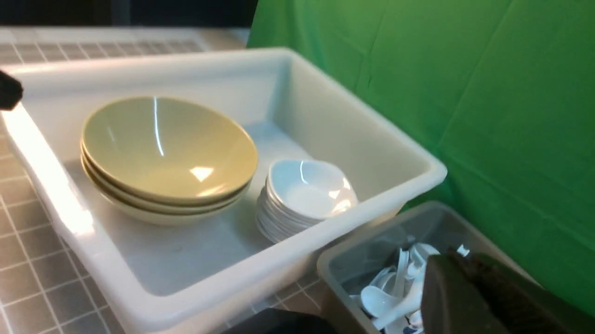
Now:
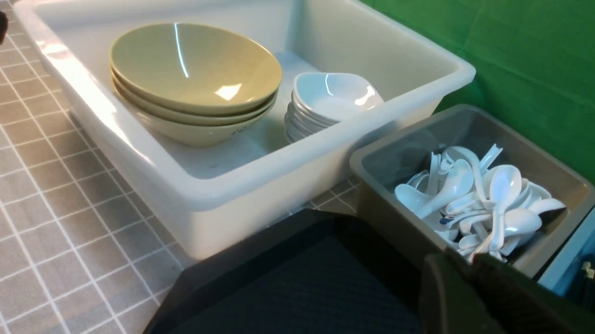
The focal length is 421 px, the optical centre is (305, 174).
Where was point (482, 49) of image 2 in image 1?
[455, 151]
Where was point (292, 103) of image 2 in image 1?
[265, 189]
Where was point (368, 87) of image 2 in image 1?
[343, 179]
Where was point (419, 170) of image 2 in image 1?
[387, 265]
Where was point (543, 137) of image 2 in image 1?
[509, 243]
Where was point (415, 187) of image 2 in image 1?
[381, 288]
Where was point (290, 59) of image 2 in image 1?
[269, 131]
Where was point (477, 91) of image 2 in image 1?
[447, 188]
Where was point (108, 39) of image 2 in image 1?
[85, 110]
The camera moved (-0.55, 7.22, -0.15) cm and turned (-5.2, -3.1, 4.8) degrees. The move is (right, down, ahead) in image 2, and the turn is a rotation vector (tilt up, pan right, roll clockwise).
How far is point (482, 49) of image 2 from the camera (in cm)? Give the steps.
Same point in image 1: (455, 151)
Lens distortion: small
Without the rotation = (455, 151) rotated by (5.2, 3.1, -4.8) degrees = (479, 98)
Shift in y = 98 - 49 = 49 px
Pixels from centre = 98 - 174 = -76 px
Depth = (focal length · move down - pixels from centre · move ahead) / shift = (421 · 7.22 - (-76) · (-0.15)) / 49 = (3039.62 - 11.4) / 49 = 3028.22 / 49 = 61.8 cm
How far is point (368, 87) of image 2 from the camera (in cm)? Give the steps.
Same point in image 1: (343, 179)
Lens distortion: small
Without the rotation = (343, 179) rotated by (5.2, 3.1, -4.8) degrees = (365, 136)
Shift in y = 136 - 87 = 49 px
Pixels from centre = 136 - 174 = -38 px
Depth = (focal length · move down - pixels from centre · move ahead) / shift = (421 · 7.22 - (-38) · (-0.15)) / 49 = (3039.62 - 5.7) / 49 = 3033.92 / 49 = 61.9 cm
